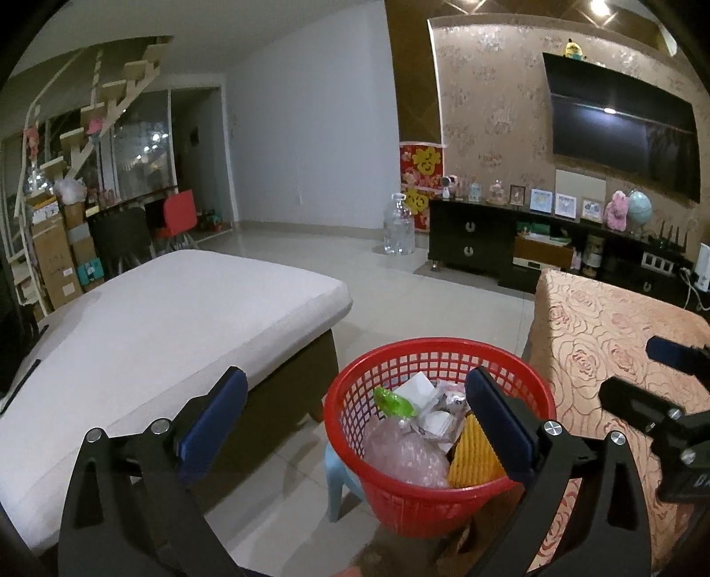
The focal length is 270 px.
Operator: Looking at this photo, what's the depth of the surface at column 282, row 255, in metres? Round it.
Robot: It's 2.17 metres away.
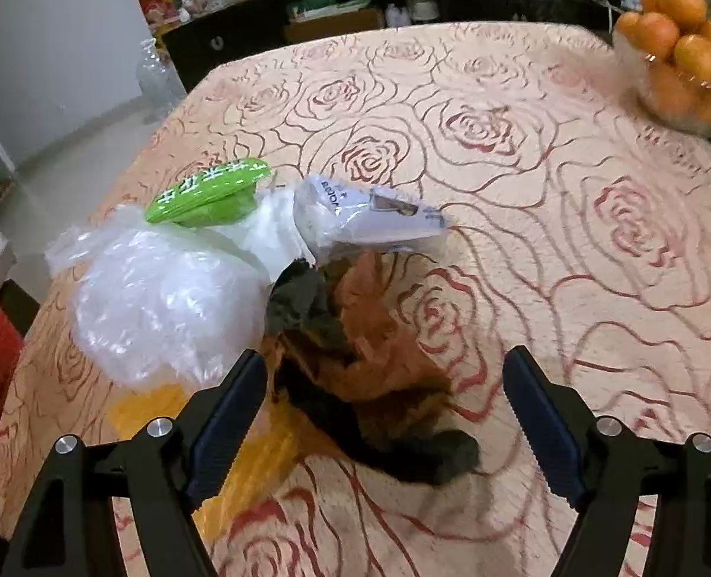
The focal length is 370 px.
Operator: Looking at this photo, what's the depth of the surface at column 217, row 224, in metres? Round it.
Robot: It's 0.17 metres away.
